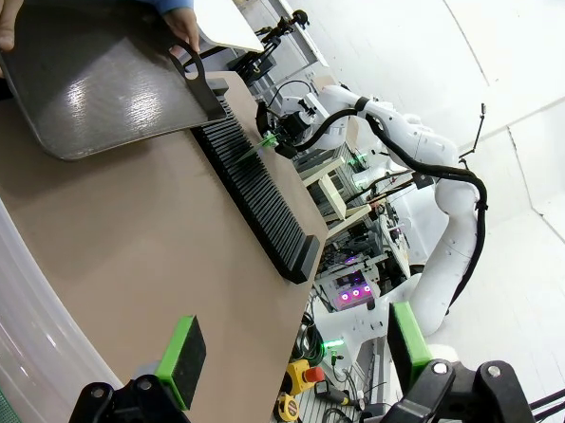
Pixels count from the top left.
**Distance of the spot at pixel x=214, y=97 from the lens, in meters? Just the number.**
0.612

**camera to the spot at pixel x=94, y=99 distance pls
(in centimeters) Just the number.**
36.2

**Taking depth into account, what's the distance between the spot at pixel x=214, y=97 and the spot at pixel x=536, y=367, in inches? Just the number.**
120.6

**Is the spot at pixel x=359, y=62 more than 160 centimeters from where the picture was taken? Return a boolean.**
True

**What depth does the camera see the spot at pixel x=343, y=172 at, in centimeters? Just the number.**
243.6

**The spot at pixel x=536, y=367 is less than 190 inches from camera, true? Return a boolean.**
True

